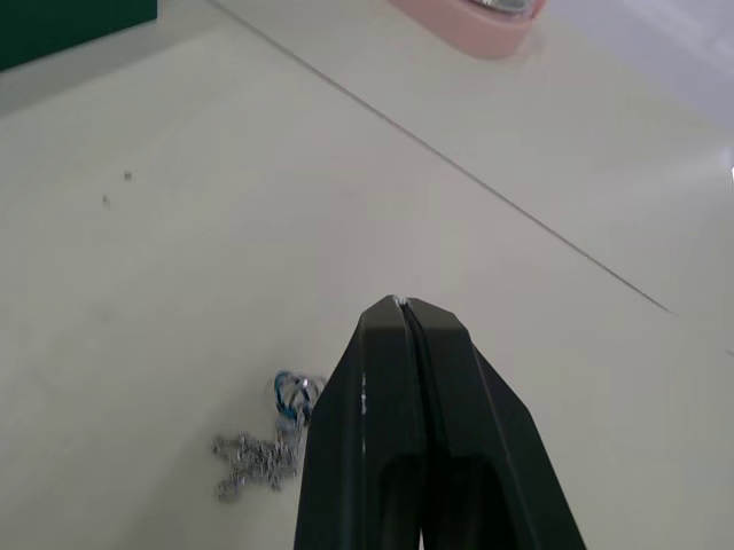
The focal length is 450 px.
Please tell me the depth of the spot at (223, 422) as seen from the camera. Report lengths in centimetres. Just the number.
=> 17.1
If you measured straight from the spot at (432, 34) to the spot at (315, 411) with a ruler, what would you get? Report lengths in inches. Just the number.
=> 16.4
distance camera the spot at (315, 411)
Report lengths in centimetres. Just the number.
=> 6.7
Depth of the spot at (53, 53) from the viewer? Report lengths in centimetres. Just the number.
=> 22.9
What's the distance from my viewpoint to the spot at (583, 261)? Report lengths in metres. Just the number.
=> 0.309
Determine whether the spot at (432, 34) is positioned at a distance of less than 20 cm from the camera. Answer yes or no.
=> No.
